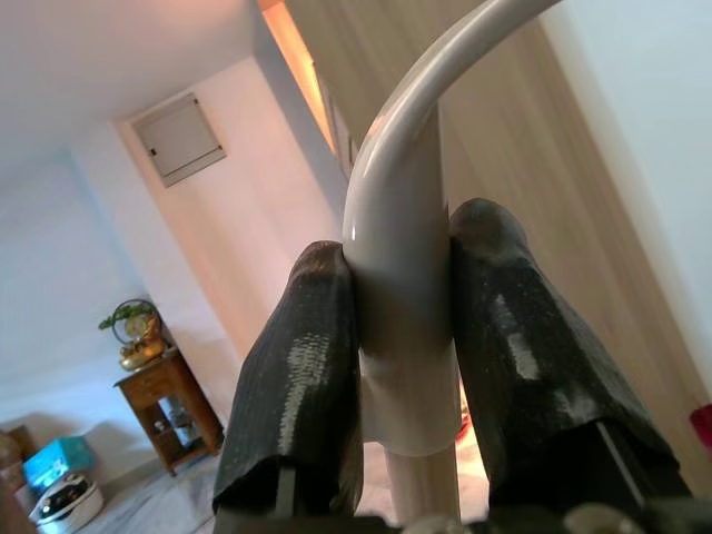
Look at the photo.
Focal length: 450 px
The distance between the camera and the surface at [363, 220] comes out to 8 cm.
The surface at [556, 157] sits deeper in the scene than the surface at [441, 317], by 84 cm.
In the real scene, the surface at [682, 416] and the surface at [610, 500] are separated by 119 cm, point to point.
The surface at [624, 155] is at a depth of 86 cm.
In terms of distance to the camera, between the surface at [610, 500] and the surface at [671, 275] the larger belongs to the surface at [671, 275].
